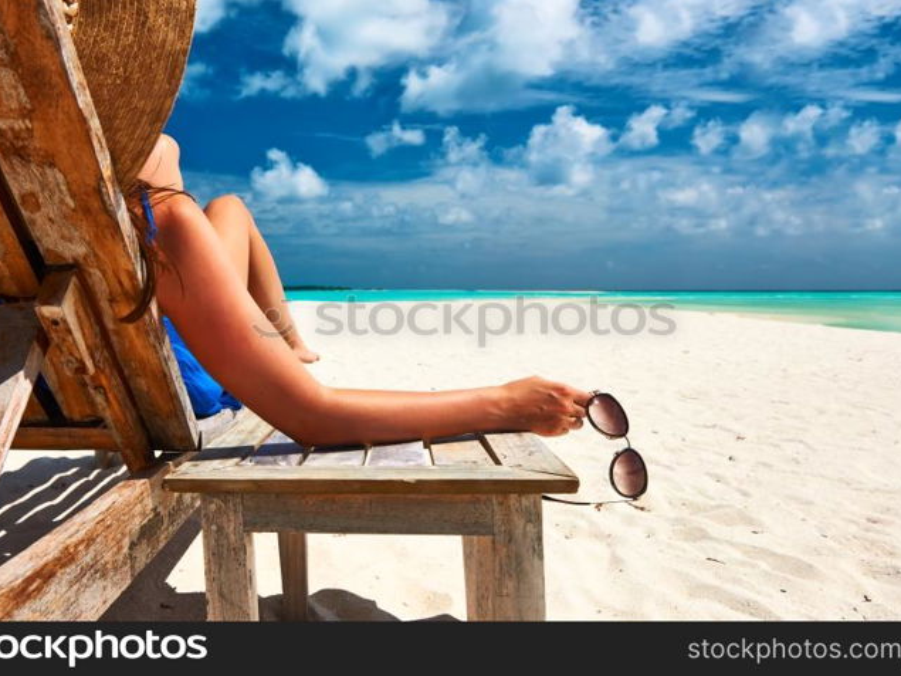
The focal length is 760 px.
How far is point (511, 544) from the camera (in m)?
0.752
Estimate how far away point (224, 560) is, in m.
0.764
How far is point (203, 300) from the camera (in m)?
0.870
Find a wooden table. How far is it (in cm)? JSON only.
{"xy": [375, 504], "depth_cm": 76.3}
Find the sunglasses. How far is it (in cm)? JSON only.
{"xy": [623, 458], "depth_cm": 98.0}
